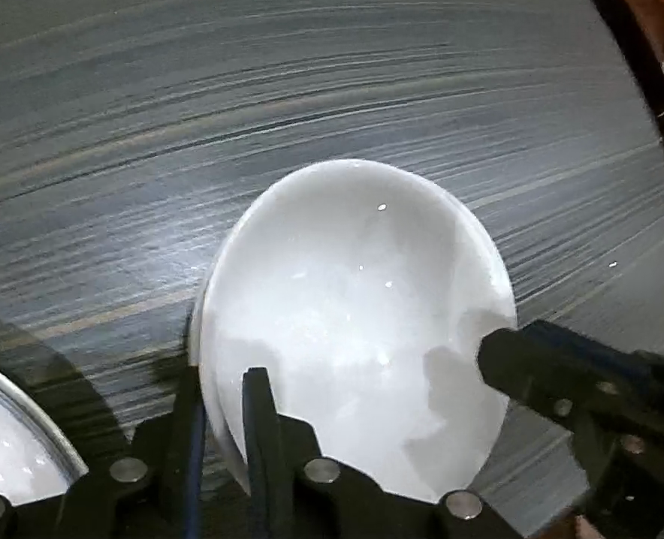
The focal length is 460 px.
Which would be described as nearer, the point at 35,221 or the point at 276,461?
the point at 276,461

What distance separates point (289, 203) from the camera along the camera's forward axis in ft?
0.422

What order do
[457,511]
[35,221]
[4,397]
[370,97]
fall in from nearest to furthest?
[457,511] < [4,397] < [35,221] < [370,97]

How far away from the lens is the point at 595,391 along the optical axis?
10.6 cm

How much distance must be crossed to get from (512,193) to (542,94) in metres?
0.092

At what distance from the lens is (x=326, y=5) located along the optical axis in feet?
0.789

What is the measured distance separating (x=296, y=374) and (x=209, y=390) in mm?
42

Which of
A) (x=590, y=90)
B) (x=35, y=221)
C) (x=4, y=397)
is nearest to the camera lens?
(x=4, y=397)

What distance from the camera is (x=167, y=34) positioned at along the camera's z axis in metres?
0.206

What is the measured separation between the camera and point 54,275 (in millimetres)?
174

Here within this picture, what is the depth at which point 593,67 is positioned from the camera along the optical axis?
32.4 centimetres

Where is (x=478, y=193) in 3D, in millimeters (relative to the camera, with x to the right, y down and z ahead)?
(85, -42, 252)

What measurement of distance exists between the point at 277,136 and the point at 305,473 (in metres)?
0.173

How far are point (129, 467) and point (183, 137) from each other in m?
0.164

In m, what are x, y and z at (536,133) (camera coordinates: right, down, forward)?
(0.141, -0.086, 0.279)

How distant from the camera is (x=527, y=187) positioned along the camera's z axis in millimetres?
267

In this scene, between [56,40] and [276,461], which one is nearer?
[276,461]

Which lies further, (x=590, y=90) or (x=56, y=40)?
(x=590, y=90)

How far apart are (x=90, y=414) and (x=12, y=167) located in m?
0.121

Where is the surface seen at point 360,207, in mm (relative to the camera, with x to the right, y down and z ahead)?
(9, -19, 143)

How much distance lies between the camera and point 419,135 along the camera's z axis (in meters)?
0.245

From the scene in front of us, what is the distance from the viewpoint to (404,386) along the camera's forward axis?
16.1 cm

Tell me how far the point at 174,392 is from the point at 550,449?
0.226 metres
